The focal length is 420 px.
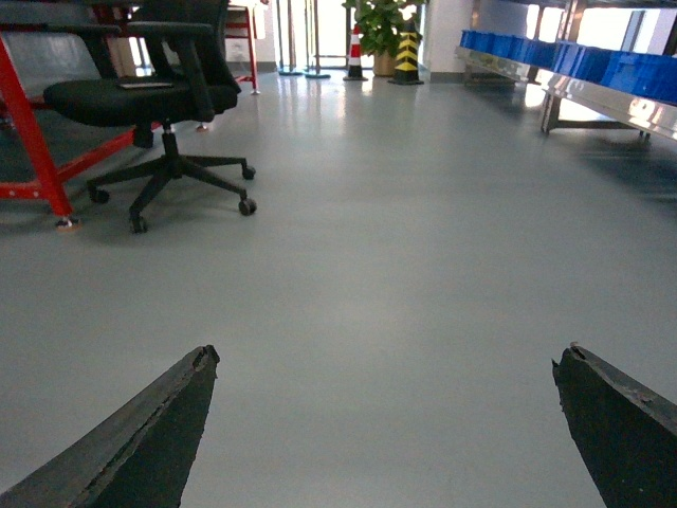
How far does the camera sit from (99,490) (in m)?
0.07

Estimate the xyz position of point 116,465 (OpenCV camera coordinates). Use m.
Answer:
(-0.037, 0.033, 0.068)

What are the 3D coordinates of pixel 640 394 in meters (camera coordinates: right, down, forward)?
(0.055, 0.024, 0.079)

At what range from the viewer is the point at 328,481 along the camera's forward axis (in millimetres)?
694

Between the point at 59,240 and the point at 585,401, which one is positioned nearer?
the point at 585,401

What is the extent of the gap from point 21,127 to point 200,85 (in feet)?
1.85

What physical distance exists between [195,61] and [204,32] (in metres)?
0.09

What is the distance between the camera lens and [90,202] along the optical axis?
5.513 ft

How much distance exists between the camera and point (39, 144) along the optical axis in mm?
1347

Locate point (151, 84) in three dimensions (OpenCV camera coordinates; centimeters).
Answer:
(-67.1, -62.4, 146.7)

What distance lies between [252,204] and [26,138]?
0.72 m

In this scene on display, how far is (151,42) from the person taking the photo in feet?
5.30

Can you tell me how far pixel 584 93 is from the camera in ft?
6.31

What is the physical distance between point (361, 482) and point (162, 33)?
125.8 centimetres

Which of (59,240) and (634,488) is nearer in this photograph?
(634,488)

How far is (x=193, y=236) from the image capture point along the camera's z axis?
1427 mm

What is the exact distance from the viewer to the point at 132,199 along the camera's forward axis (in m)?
1.70

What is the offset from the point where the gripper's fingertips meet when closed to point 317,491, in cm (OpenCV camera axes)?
(-5.3, 34.3, 57.9)

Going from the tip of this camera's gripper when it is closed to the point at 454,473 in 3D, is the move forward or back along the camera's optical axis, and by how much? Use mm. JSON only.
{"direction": "forward", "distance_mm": 603}

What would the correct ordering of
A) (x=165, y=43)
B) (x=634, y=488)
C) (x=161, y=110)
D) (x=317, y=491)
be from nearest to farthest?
(x=634, y=488), (x=317, y=491), (x=161, y=110), (x=165, y=43)

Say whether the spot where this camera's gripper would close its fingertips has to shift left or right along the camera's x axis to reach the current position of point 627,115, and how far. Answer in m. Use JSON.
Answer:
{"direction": "right", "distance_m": 1.090}

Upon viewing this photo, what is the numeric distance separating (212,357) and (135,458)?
33mm

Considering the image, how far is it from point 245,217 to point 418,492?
1.14 meters

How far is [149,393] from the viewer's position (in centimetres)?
8.3

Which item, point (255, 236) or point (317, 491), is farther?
point (255, 236)

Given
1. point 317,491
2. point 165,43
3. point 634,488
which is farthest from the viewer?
point 165,43

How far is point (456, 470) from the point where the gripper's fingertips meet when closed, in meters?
0.71
